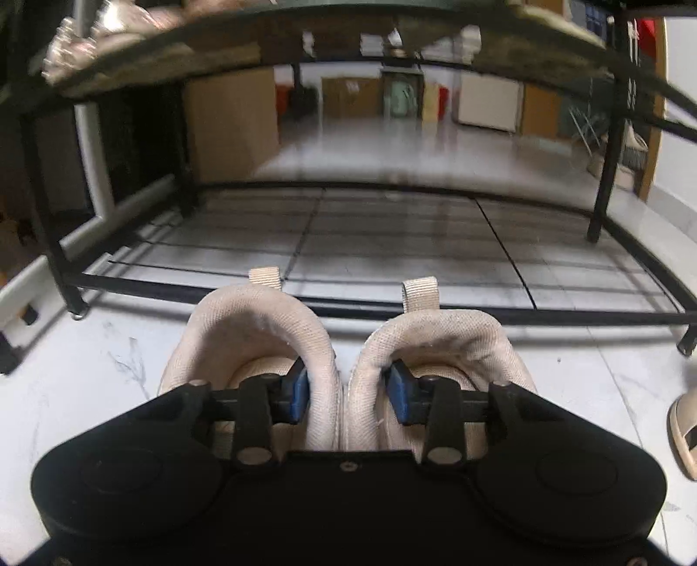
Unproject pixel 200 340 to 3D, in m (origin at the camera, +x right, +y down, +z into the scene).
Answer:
(-0.053, 0.019, 0.107)

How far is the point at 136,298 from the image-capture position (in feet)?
1.005

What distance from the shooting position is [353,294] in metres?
0.312

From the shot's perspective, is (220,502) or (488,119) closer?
(220,502)

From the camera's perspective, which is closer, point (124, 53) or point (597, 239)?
point (124, 53)

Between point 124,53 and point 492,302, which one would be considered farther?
point 492,302

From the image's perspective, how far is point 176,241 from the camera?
0.417m

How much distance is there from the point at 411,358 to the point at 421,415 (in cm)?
3.3

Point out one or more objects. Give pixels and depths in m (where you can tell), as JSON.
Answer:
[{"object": "black shoe rack", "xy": [472, 315], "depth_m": 0.118}, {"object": "sandal", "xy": [684, 436]}]

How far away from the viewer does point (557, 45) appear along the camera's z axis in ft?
0.420

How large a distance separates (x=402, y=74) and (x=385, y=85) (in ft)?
0.569

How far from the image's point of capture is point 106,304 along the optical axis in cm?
29.4

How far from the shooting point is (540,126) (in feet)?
6.079

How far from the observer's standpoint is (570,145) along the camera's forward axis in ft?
5.986

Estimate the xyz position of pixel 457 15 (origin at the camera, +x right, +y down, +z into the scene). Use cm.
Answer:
(6.0, -15.2, 12.8)

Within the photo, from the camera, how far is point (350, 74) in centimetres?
215.0

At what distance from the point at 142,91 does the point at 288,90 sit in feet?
7.289

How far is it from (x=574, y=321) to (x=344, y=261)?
0.245 m
